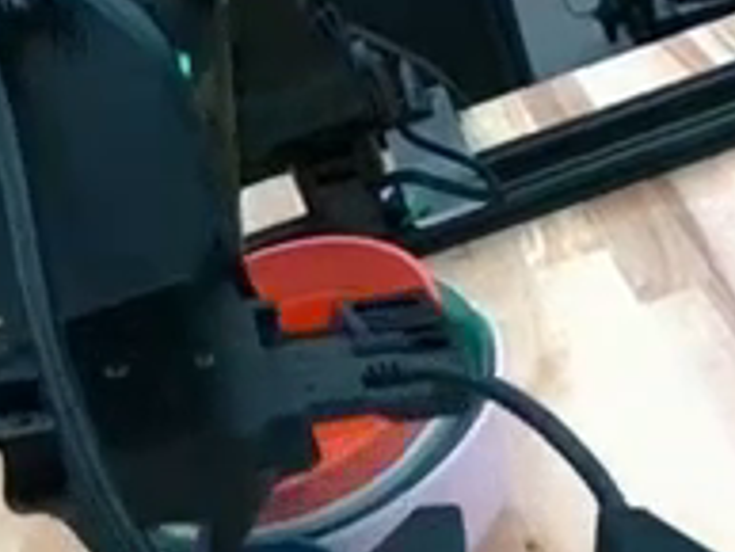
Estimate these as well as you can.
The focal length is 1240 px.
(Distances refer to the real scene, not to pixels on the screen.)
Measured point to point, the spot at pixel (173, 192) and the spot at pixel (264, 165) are 50.9 centimetres apart.
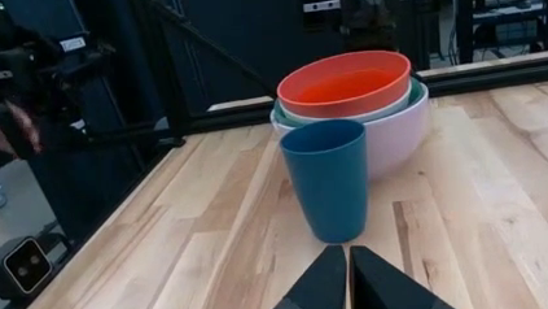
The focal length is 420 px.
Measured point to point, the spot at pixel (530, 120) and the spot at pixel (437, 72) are 29.6 centimetres apart.
